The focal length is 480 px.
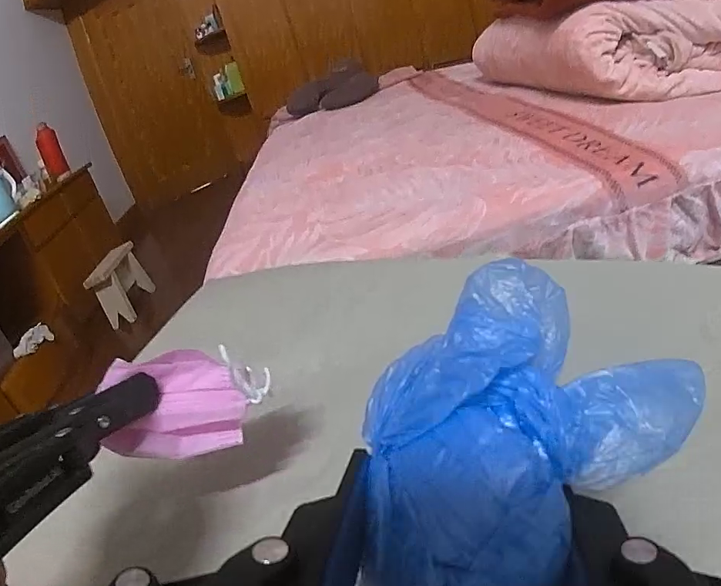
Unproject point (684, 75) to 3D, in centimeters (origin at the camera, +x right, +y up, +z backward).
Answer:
(66.2, 50.4, -76.7)

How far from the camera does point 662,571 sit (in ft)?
0.182

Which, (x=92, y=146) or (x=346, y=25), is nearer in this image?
(x=346, y=25)

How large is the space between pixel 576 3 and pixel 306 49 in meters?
2.369

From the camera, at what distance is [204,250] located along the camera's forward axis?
2.311m

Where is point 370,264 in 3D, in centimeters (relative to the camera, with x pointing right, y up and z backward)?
(0.9, 2.5, -41.5)

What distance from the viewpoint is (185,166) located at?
11.494ft

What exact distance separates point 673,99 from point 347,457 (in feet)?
3.165

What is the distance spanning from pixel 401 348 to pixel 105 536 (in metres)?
0.247

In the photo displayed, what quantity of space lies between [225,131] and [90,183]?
1.246 meters

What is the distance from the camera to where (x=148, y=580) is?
6.7 centimetres

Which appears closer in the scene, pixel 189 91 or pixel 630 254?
pixel 630 254

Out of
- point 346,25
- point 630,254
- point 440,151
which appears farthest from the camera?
point 346,25

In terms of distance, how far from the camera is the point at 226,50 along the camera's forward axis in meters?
2.873

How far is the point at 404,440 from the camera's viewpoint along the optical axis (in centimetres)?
10.6

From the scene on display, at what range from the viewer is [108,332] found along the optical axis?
1920mm

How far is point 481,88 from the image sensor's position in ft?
4.143

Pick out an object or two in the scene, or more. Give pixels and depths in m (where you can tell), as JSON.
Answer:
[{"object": "dresser", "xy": [15, 275]}, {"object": "crumpled blue plastic bag", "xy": [492, 460], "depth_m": 0.092}]
